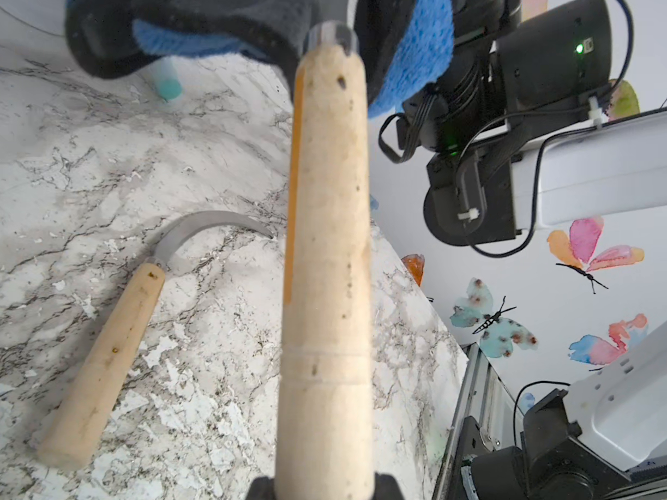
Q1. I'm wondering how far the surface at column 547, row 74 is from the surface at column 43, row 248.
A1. 32.4 centimetres

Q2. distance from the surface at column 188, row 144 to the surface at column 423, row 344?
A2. 39.8 centimetres

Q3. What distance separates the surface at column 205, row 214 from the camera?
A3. 33.6 centimetres

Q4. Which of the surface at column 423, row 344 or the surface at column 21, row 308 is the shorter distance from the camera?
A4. the surface at column 21, row 308

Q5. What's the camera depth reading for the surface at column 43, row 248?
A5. 22.0 centimetres

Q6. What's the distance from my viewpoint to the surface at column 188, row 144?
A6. 38.5 centimetres

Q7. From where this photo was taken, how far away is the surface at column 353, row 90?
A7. 9.7 centimetres

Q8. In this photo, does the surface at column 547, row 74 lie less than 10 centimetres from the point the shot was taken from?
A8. no

